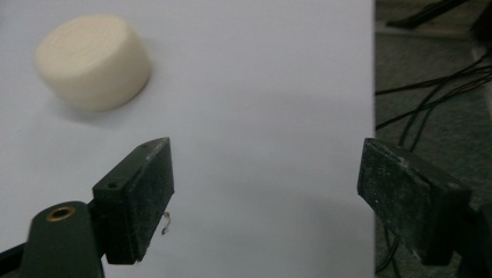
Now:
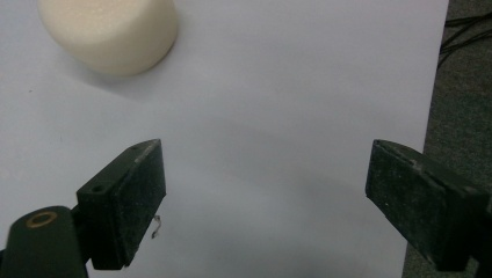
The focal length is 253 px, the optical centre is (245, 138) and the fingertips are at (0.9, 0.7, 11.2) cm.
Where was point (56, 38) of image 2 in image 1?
[43, 77]
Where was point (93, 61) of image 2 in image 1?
[75, 95]
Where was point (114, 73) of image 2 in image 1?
[92, 108]
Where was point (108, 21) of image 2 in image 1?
[89, 59]
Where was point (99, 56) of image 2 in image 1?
[77, 87]
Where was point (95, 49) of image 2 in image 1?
[74, 81]
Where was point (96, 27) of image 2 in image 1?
[79, 64]
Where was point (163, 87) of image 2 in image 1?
[135, 117]
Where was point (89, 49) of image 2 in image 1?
[69, 81]
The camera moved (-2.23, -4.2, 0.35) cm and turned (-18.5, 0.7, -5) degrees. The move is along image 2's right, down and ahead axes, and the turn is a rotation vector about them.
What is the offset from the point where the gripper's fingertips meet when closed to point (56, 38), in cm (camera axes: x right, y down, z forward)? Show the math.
Same point in image 1: (43, 77)
Lens distortion: small
Without the rotation = (43, 77) rotated by (18.5, -0.7, 5) degrees = (15, -44)
Disparity in y = -44 - 38 = -82 px
Pixels from centre = -44 - 138 = -182 px
Depth = (focal length * move down - pixels from centre * move ahead) / disparity = (253 * (-4.2) - (-182) * 0.35) / (-82) = (-1062.6 - (-63.7)) / (-82) = -998.9 / (-82) = 12.2 cm
Right of the camera: about -9.3 cm
Down from the camera: about -4.8 cm
From the fingertips = (right, down, depth) - fingertips = (-9.3, -4.8, 12.2) - (0.9, 0.7, 11.2) = (-10.2, -5.5, 1.0) cm
Would the fingertips close on that exact spot? no
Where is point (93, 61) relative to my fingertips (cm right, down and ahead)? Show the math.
Same point in image 1: (75, 95)
Lens distortion: small
Without the rotation = (75, 95) rotated by (18.5, -0.7, 5) degrees = (57, -16)
Disparity in y = -16 - 61 = -77 px
Pixels from centre = -16 - 138 = -154 px
Depth = (focal length * move down - pixels from centre * move ahead) / disparity = (253 * (-4.2) - (-154) * 0.35) / (-77) = (-1062.6 - (-53.9)) / (-77) = -1008.7 / (-77) = 13.1 cm
Right of the camera = (x - centre x) * depth / focal length = (93 - 245) * 13.1 / 253 = -7.9 cm
Down from the camera = (y - centre y) * depth / focal length = (61 - 138) * 13.1 / 253 = -4.0 cm
From the fingertips = (right, down, depth) - fingertips = (-7.9, -4.0, 13.1) - (0.9, 0.7, 11.2) = (-8.8, -4.7, 1.9) cm
Would the fingertips close on that exact spot? no
